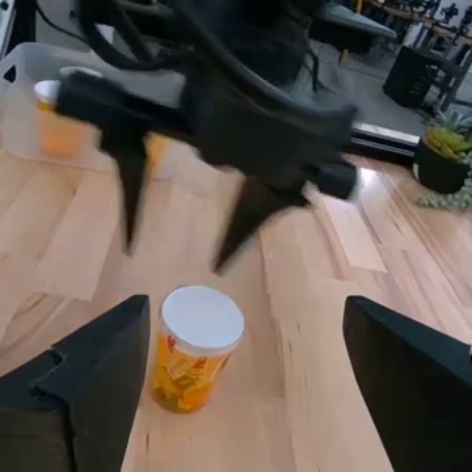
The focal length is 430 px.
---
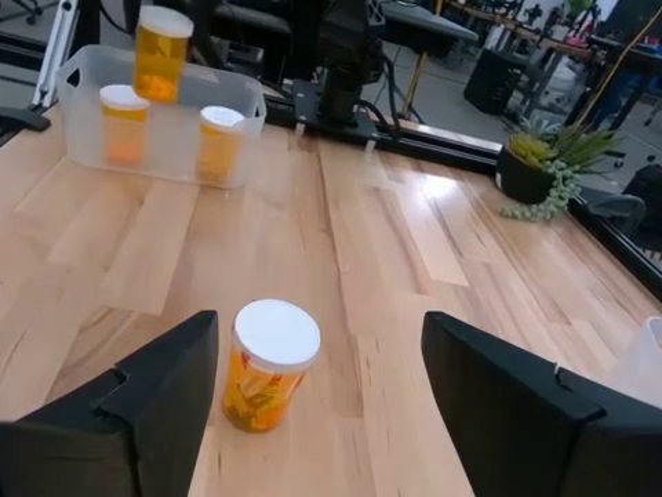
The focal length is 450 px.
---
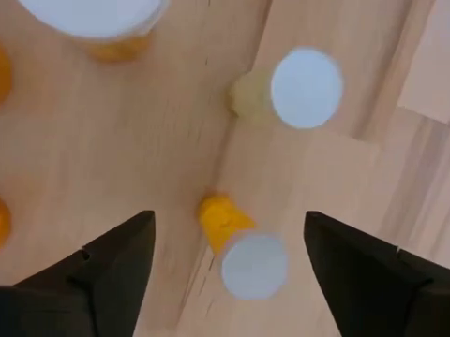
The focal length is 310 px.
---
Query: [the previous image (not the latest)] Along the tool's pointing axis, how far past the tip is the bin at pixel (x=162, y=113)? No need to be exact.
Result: 366 mm
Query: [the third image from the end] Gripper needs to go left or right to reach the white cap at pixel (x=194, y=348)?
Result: Left
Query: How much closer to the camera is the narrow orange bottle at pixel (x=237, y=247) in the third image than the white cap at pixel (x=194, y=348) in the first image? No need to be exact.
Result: 108 mm
